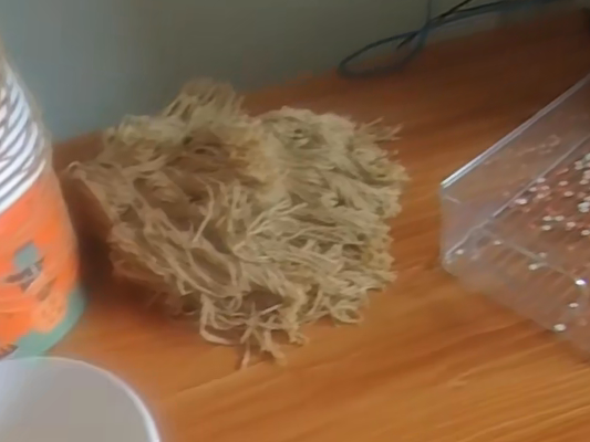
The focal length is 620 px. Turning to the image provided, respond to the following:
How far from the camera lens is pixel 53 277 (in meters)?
0.455

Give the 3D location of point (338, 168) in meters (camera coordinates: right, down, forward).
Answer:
(0.036, -0.043, 0.511)

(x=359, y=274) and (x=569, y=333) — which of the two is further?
(x=359, y=274)

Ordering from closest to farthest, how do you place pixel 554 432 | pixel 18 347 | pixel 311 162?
pixel 554 432 → pixel 18 347 → pixel 311 162

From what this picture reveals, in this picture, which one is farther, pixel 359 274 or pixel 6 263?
pixel 359 274

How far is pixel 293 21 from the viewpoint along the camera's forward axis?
31.64 inches

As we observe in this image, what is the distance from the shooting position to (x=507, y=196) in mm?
520

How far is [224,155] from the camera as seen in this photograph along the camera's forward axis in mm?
462

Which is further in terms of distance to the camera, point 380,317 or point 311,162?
point 311,162

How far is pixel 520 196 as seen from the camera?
0.520m

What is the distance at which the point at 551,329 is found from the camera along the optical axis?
416 millimetres

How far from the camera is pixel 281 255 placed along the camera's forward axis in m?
0.447

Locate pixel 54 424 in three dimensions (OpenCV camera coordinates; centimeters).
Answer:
(-11.4, 9.7, 29.3)

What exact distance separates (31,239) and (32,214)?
17 millimetres

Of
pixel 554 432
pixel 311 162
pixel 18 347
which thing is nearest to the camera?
pixel 554 432

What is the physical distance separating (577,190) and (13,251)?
43.7 cm

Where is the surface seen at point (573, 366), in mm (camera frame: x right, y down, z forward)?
(178, 93, 396)

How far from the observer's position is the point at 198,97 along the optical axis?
0.645m

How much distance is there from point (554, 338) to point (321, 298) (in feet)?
0.523

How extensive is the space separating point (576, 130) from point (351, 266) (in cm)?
27.9

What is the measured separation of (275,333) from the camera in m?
0.445

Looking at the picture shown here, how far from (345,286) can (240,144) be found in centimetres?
13.1

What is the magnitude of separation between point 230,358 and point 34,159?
0.192 m
